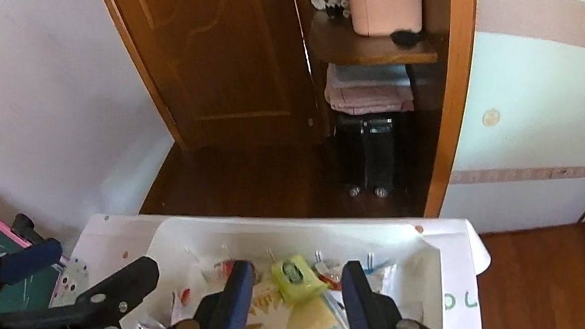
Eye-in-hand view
Edge to edge, how wide is the green snack pack at <296, 281>, in millimeters? Tell me briefly.
Answer: Width-wise, the green snack pack at <296, 281> comes in at 40 mm.
